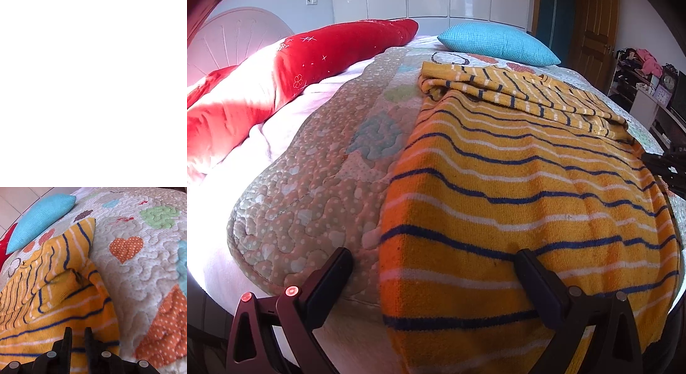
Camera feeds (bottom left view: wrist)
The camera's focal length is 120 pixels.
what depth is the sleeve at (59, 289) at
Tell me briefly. Roughly 17.4 cm from the viewpoint.
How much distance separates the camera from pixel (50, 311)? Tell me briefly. 17.0 cm or so.
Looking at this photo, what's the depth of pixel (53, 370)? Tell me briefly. Estimated at 5.7 cm.
